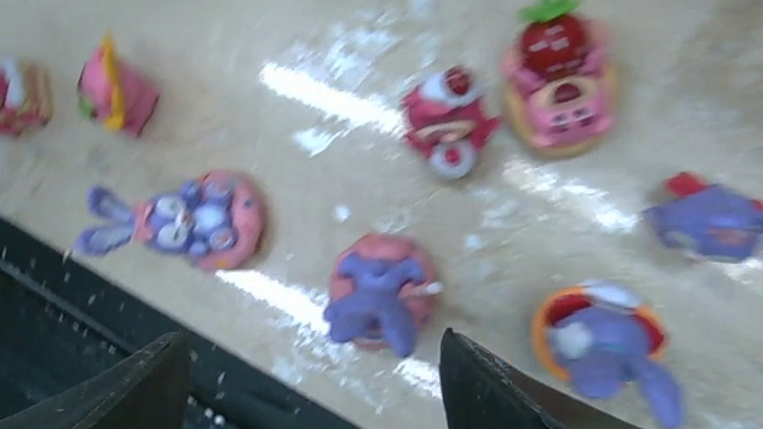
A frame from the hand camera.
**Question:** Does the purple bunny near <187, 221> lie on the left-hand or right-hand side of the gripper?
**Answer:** Left.

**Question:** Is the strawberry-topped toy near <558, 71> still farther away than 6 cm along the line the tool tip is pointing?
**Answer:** Yes.

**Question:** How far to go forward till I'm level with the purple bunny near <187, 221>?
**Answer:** 14.9 cm.

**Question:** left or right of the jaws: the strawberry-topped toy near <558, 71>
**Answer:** Right.

